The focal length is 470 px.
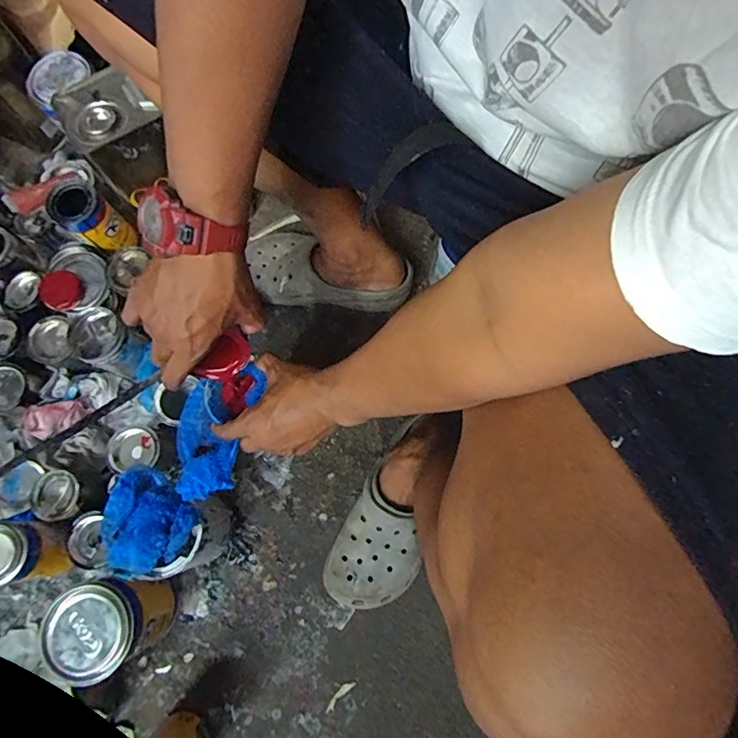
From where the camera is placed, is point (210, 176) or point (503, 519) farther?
point (210, 176)

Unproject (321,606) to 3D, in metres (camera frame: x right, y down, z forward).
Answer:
(-0.066, 0.333, 0.655)

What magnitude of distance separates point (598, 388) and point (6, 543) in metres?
0.670

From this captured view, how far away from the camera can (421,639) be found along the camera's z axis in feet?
2.109

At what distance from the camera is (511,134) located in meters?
0.311

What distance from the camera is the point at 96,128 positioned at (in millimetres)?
566

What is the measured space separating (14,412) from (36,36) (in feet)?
1.895

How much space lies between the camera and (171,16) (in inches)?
10.71

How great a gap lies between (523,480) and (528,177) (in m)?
0.212

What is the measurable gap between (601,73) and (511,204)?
13.1 centimetres

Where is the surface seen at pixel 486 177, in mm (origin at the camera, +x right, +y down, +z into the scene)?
(86, -141, 343)

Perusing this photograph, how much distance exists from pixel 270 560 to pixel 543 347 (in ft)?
1.889

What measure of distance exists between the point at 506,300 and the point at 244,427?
0.337 m

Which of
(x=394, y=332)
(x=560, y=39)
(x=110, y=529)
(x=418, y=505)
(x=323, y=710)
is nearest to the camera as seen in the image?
(x=560, y=39)

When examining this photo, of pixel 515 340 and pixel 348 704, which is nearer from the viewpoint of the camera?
pixel 515 340

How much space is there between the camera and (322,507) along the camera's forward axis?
2.260 feet

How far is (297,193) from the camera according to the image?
21.78 inches

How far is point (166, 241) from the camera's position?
1.152ft

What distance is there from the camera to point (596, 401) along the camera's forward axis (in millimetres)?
236

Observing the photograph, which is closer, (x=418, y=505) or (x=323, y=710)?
(x=418, y=505)

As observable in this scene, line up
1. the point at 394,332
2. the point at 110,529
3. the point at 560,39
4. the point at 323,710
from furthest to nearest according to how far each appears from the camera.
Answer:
the point at 323,710, the point at 110,529, the point at 394,332, the point at 560,39

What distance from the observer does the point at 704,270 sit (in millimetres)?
166

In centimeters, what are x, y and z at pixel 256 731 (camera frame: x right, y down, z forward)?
(-14.9, 48.3, 62.1)
